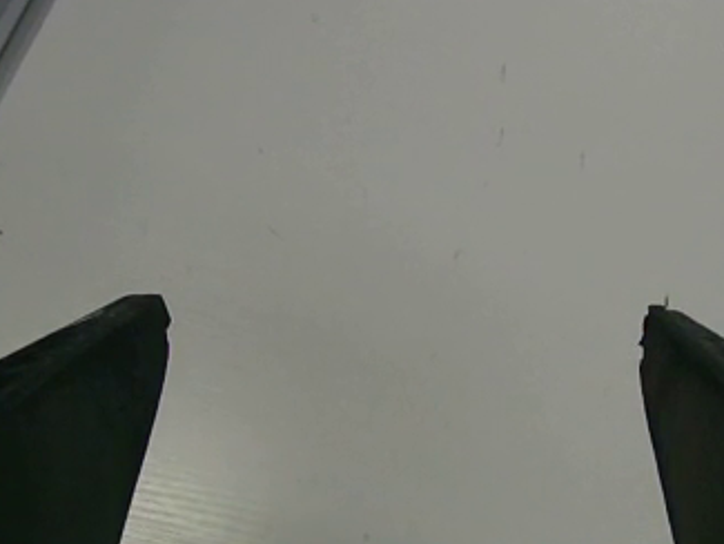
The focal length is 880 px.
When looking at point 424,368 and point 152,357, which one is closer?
point 152,357

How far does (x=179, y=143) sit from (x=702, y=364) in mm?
462

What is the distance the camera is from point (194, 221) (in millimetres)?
523

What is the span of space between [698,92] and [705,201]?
0.102 metres

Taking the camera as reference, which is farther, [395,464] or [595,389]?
[595,389]

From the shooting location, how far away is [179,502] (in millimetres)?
464

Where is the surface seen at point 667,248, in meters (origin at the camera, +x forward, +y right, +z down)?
(0.611, 0.219, -0.017)

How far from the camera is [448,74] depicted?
2.020 feet

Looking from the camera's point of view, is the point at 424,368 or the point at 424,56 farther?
the point at 424,56

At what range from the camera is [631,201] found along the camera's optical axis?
2.027 ft

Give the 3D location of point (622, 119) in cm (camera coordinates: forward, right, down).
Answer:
(64.4, 19.8, -11.6)

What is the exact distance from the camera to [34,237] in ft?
1.622

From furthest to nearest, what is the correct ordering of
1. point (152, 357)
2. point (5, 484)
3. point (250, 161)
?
point (250, 161)
point (152, 357)
point (5, 484)

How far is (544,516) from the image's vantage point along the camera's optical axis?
51.3 cm

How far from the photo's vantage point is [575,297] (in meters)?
0.575

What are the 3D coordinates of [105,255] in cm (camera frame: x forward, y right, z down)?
(50.2, -14.2, -1.0)

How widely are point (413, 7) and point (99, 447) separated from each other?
1.819ft

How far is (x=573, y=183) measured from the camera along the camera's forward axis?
1.998 feet

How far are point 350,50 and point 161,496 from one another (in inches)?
12.38

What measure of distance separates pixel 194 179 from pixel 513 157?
219mm

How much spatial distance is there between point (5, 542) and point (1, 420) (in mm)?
14

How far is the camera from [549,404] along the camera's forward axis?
1.775 ft

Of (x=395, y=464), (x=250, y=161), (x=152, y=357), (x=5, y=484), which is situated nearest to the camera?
(x=5, y=484)
